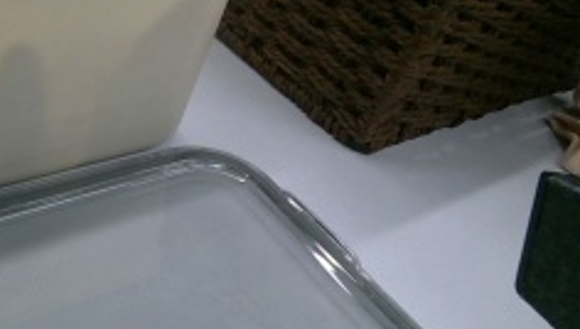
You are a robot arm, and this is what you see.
Prompt: Find the distance between the point at column 77, row 251 and the camera.
Response: About 16.0 centimetres.

Prompt: depth from camera for the point at column 391, row 18
Response: About 23.6 centimetres.

Prompt: What's the depth to the point at column 67, row 295?
Response: About 14.8 centimetres.

Prompt: How far does the camera sit from the point at column 360, row 185?
Response: About 24.6 centimetres.

Prompt: Could you check which is nearer to the camera, the point at column 52, row 11 or the point at column 325, row 239?
Response: The point at column 52, row 11.

Prompt: how far away is the point at column 384, row 232 from the camera in this shot
Response: About 22.7 centimetres.

Prompt: what is distance between the point at column 77, row 251 and the point at column 325, row 239
Response: About 9.2 centimetres.

